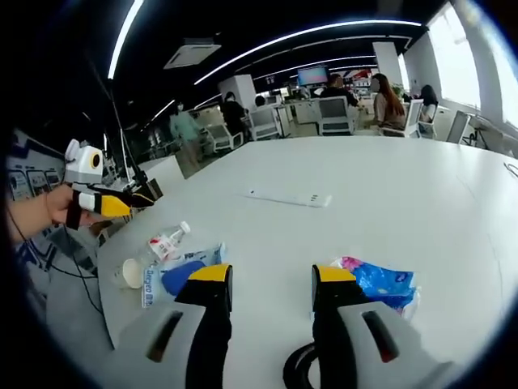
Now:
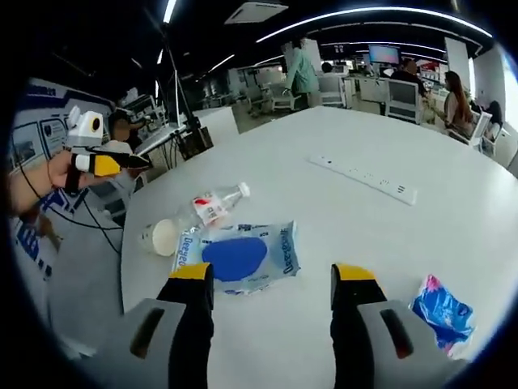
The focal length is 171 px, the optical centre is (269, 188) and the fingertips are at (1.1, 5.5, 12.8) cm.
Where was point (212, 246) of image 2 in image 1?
[168, 274]
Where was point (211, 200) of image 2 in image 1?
[161, 239]
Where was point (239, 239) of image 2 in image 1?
[186, 264]
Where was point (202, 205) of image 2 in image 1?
[155, 243]
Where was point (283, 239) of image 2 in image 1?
[215, 257]
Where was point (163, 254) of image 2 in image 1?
[134, 286]
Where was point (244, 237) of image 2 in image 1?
[189, 262]
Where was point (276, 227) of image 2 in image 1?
[210, 250]
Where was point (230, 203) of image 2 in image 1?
[176, 240]
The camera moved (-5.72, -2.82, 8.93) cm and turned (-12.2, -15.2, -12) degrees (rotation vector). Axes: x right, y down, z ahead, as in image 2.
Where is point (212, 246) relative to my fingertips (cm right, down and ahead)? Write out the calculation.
Match in image 1: (168, 274)
Lens distortion: too large to triangulate
Estimated depth: about 27.3 cm
Right of the camera: about -9.8 cm
Down from the camera: about 10.2 cm
From the fingertips = (right, down, depth) - fingertips = (-9.8, 10.2, 27.3) - (1.1, 5.5, 12.8) = (-10.9, 4.7, 14.5) cm
Between the fingers? no
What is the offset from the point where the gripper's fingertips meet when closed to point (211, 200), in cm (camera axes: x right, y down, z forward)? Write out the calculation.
Match in image 1: (161, 239)
Lens distortion: too large to triangulate
Estimated depth: about 31.5 cm
Right of the camera: about -11.0 cm
Down from the camera: about 2.4 cm
From the fingertips = (right, down, depth) - fingertips = (-11.0, 2.4, 31.5) - (1.1, 5.5, 12.8) = (-12.1, -3.1, 18.7) cm
Between the fingers? no
